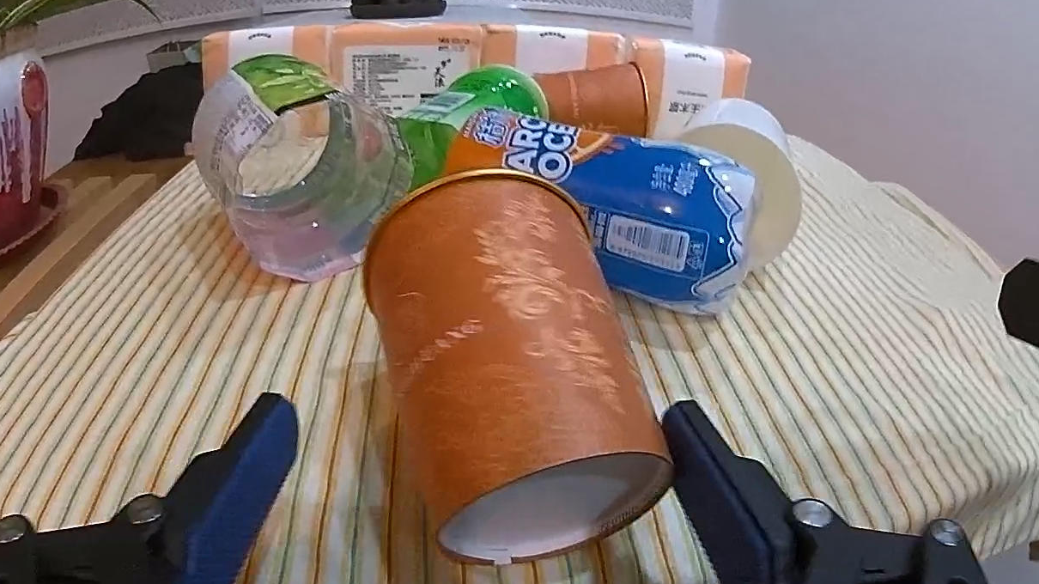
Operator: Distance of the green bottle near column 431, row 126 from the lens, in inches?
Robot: 9.2
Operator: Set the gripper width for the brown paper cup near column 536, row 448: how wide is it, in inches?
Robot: 2.1
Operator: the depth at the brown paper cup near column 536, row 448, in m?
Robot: 0.089
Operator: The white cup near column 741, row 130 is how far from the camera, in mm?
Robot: 206
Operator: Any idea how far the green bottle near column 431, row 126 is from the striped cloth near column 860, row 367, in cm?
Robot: 21.7
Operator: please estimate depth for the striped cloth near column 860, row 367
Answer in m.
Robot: 0.176
